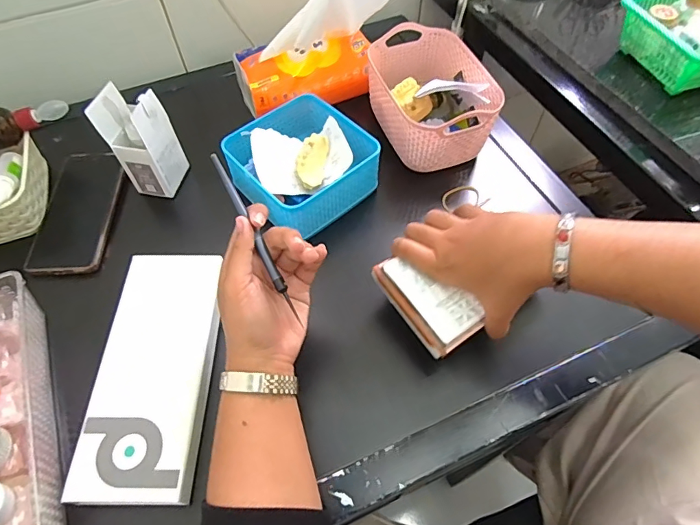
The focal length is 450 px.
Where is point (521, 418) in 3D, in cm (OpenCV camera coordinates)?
(14.5, 13.3, 39.4)

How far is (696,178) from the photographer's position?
46.3 cm

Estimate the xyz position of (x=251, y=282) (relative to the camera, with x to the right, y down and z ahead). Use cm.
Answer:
(-7.4, 1.5, 34.1)

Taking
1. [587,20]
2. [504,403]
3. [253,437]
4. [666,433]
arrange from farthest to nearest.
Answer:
[587,20] → [666,433] → [504,403] → [253,437]

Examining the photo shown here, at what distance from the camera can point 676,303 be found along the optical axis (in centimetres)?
28.9

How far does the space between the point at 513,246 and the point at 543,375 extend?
142 mm

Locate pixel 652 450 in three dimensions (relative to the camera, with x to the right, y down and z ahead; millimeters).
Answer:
(320, 198, 494)

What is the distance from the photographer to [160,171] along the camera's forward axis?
48.6cm

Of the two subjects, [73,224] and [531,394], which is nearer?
[531,394]

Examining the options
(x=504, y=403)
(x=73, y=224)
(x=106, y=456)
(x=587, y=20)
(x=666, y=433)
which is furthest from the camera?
(x=587, y=20)

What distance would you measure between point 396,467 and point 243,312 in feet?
0.585

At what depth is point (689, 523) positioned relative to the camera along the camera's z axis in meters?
0.449

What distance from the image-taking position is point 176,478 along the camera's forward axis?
35.2cm

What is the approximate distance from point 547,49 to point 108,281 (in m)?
0.585

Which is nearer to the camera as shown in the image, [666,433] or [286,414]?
[286,414]

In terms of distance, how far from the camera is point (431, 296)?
39.0 cm

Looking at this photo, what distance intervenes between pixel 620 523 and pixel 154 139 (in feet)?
2.027

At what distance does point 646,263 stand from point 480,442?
0.635ft

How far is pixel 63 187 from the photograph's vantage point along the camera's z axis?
555 mm

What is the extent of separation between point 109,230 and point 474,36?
1.796ft

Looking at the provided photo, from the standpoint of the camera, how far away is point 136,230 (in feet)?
1.718

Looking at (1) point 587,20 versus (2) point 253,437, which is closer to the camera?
(2) point 253,437

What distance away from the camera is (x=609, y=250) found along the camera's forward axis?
29.8 cm
